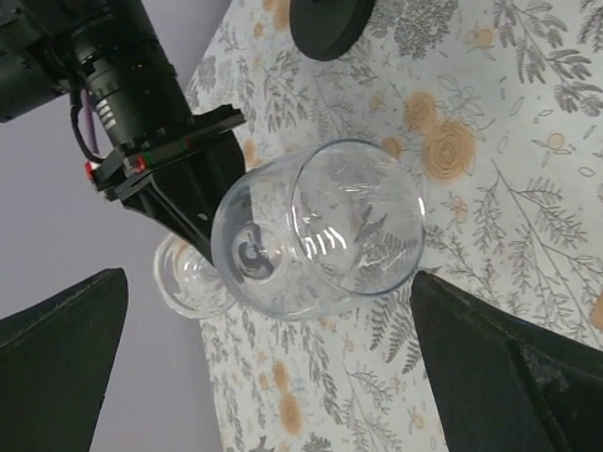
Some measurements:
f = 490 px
How long would a straight line from the surface at 245,385 to the surface at 521,325 be? In m, please. Roughly is fine. Answer: 0.52 m
Depth of the surface at 372,350 from the viewer? In m, please. Roughly is fine. Answer: 0.41 m
Need depth of the surface at 531,80 from the camera. In m, please. Roughly is fine. Answer: 0.30 m
If I'm looking through this camera, how far away is the surface at 245,385? In m, please. Roughly is fine. Answer: 0.59 m
ok so the surface at 573,397 and the surface at 378,211, which one is further away from the camera in this shot Answer: The surface at 378,211
